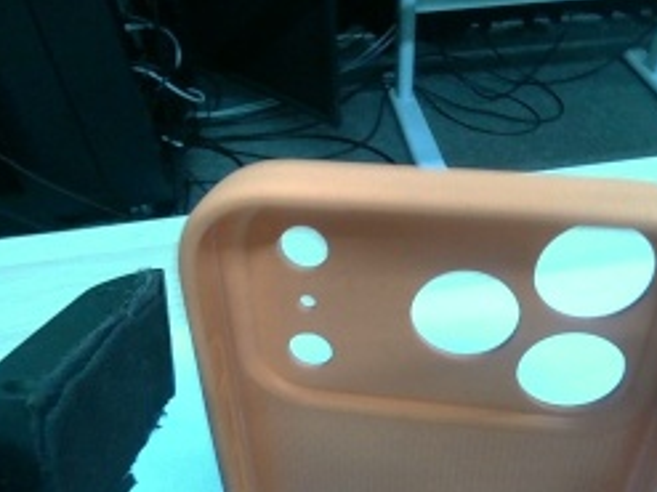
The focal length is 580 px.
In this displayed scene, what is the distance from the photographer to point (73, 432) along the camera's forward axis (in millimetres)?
70

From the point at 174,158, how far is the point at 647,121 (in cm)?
122.4

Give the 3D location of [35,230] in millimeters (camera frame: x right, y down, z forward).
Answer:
(-588, -31, 1192)

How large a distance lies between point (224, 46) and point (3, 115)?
538 millimetres

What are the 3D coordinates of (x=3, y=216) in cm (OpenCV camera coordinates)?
(-62.7, -5.6, 114.9)

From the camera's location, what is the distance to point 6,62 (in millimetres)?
1018

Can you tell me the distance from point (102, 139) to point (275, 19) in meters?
0.445

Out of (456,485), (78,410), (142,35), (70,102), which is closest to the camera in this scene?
(78,410)

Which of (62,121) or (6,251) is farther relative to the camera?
(62,121)

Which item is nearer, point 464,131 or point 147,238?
point 147,238

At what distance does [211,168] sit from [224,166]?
3.4cm

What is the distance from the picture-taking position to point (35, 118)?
3.597ft

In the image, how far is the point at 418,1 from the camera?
1511mm

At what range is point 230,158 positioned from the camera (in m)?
1.506

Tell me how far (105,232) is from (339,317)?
0.283 meters

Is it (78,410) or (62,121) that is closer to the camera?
(78,410)

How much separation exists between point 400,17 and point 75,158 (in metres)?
0.839

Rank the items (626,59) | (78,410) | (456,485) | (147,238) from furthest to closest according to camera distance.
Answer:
(626,59) → (147,238) → (456,485) → (78,410)

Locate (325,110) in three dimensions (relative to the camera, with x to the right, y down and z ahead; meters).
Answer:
(-0.004, -0.318, 1.364)

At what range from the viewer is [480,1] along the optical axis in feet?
4.972

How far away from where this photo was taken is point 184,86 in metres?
1.417

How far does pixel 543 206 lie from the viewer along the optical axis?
0.220 feet

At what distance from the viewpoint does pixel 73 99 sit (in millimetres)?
1082
